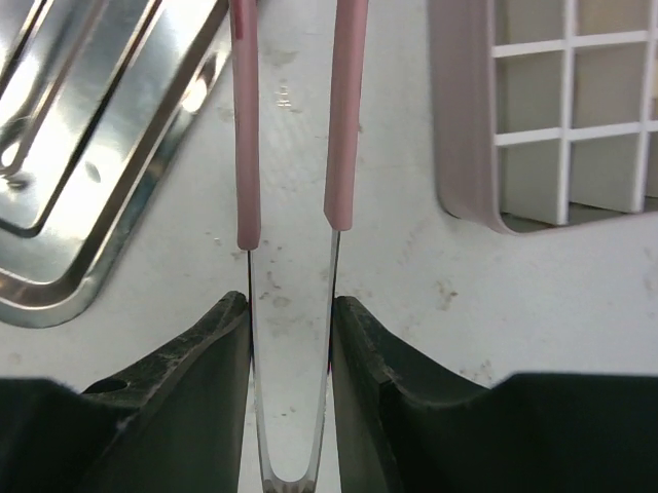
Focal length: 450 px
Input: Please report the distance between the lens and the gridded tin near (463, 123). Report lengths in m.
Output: About 0.23 m from the camera.
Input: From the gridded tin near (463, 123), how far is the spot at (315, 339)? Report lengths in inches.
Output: Roughly 6 in in a straight line.
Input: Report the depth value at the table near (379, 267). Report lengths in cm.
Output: Looks like 28 cm.
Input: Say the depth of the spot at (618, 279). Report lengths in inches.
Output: 13 in from the camera.
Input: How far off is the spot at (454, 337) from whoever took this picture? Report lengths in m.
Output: The spot at (454, 337) sits about 0.30 m away.
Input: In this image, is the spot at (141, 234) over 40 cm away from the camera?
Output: no
